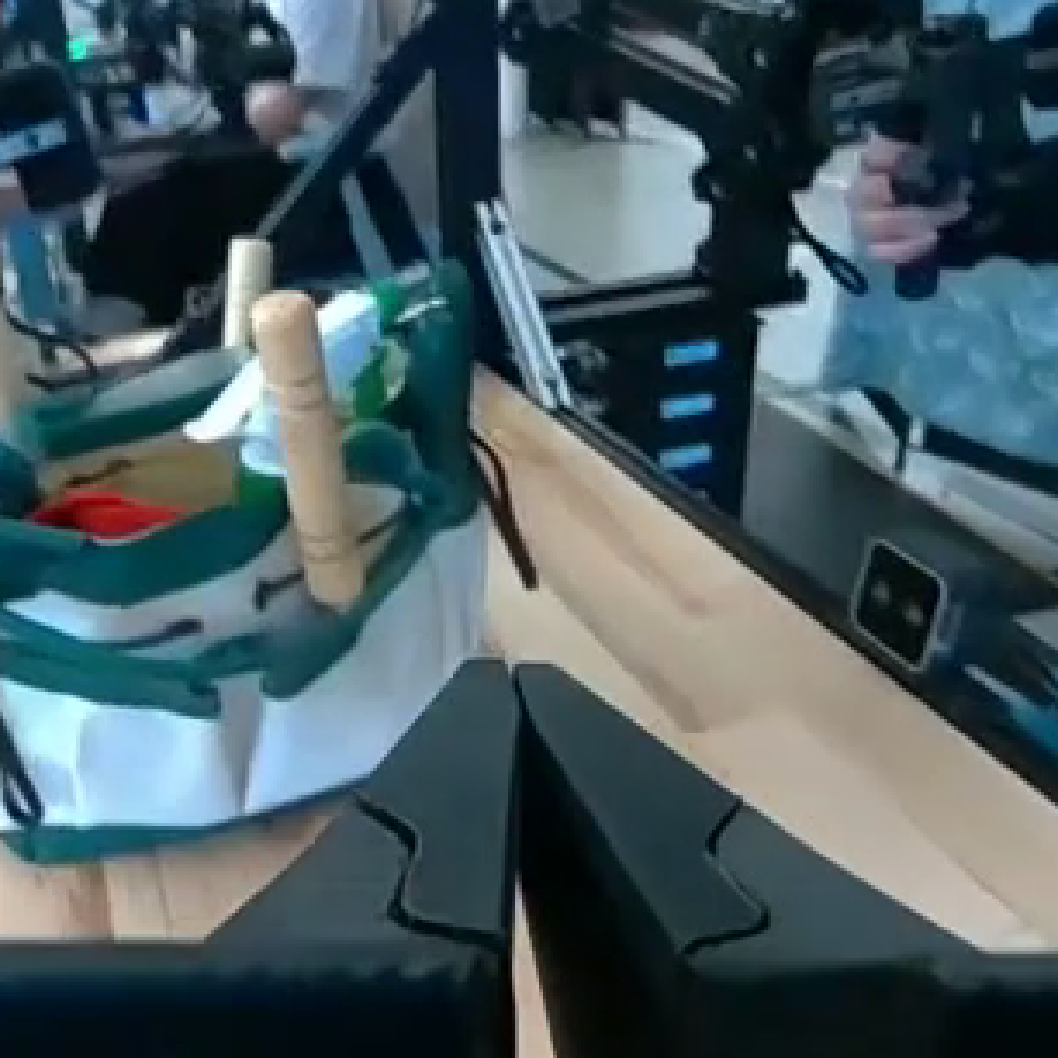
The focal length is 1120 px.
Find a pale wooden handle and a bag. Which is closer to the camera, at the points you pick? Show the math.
Pale wooden handle: at (285, 319), depth ≈ 29.5 cm
Bag: at (164, 700), depth ≈ 33.4 cm
Compare the depths: 29.5 < 33.4
Closer: pale wooden handle
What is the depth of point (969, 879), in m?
0.362
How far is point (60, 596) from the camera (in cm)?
31.4
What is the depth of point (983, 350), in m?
2.829
